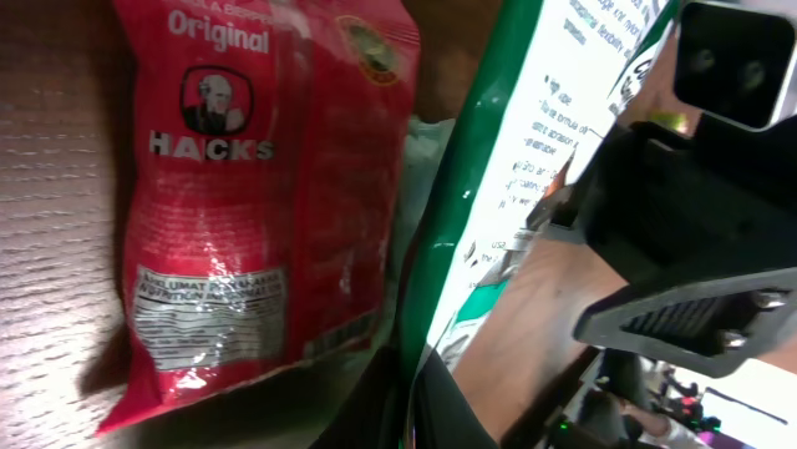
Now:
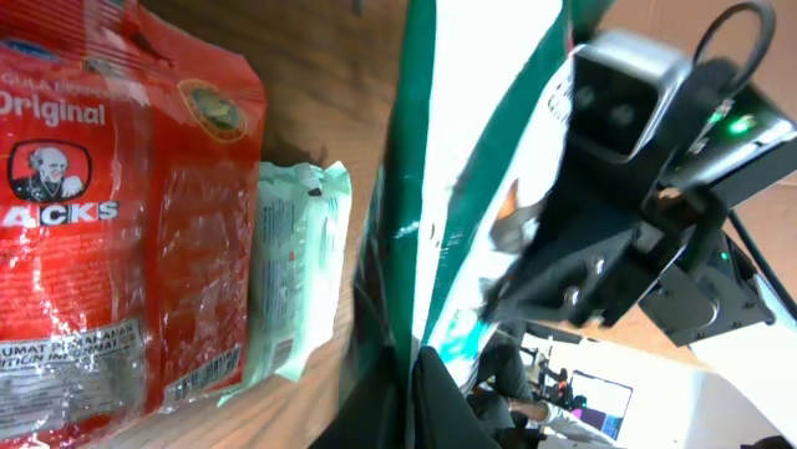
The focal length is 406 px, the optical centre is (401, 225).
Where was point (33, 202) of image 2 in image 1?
[199, 134]
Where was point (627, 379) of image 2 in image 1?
[778, 409]
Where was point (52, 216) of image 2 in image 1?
[216, 151]
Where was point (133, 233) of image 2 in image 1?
[286, 179]
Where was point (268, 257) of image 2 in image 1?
[409, 219]
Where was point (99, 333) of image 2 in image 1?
[250, 278]
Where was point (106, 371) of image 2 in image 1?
[255, 317]
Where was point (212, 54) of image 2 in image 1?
out of view
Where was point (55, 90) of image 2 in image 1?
[224, 12]
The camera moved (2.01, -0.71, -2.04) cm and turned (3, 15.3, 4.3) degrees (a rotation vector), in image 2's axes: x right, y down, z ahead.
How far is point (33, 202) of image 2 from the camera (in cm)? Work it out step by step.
In image 1: (199, 134)
Lens distortion: small
With the camera's turn undone = (199, 134) rotated by (-3, -15.3, -4.3) degrees = (35, 163)
Shift in y = 163 - 202 = -39 px
Pixels from centre = 163 - 225 = -62 px
Depth = (focal length · move down - pixels from centre · move ahead) / shift = (406 · (-0.71) - (-62) · (-2.04)) / (-39) = (-288.26 - 126.48) / (-39) = -414.74 / (-39) = 10.6 cm
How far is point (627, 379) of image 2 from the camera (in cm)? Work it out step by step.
In image 1: (778, 409)
Lens distortion: small
With the camera's turn undone = (778, 409) rotated by (-3, -15.3, -4.3) degrees = (629, 379)
Shift in x = 629 - 627 = 2 px, too small to triangulate
Depth by eye ≈ 258.8 cm
